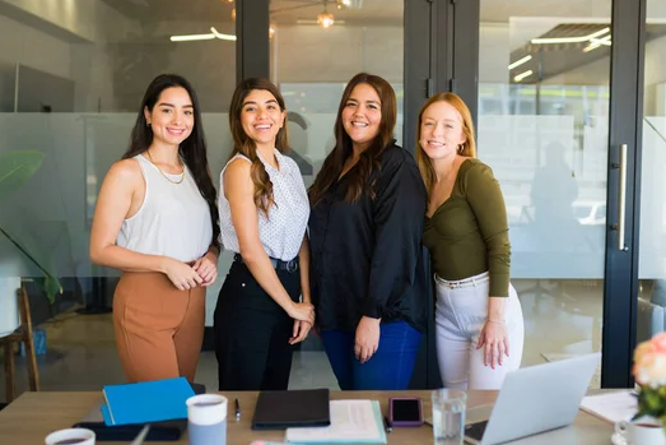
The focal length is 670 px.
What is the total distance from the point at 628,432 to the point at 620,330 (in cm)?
205

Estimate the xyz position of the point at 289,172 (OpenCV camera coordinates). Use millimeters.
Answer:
(-152, -174, 2331)

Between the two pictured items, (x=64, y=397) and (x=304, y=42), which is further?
(x=304, y=42)

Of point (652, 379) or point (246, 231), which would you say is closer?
point (652, 379)

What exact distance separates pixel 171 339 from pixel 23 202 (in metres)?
1.60

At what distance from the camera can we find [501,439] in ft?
4.69

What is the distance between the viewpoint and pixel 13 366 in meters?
3.45

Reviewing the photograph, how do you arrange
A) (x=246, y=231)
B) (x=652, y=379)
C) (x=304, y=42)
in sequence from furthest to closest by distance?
(x=304, y=42), (x=246, y=231), (x=652, y=379)

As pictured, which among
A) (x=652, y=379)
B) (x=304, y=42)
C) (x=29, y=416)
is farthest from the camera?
(x=304, y=42)

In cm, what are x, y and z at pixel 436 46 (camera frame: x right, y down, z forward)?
(49, -84, 315)

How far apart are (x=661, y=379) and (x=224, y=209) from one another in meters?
1.49

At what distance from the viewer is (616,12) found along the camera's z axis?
10.4 ft

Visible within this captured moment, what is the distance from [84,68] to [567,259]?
255 cm

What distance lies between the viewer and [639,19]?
318 cm

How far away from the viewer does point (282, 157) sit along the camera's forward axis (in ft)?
7.69

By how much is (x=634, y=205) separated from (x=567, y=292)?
531 mm

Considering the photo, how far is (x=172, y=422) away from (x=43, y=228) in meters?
2.18

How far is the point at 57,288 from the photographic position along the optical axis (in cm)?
337

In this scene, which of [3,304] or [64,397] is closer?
[64,397]

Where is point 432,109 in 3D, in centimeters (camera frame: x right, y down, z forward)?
(34, -39, 230)

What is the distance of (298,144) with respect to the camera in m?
3.21

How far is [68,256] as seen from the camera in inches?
131

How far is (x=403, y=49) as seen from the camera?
10.4 feet
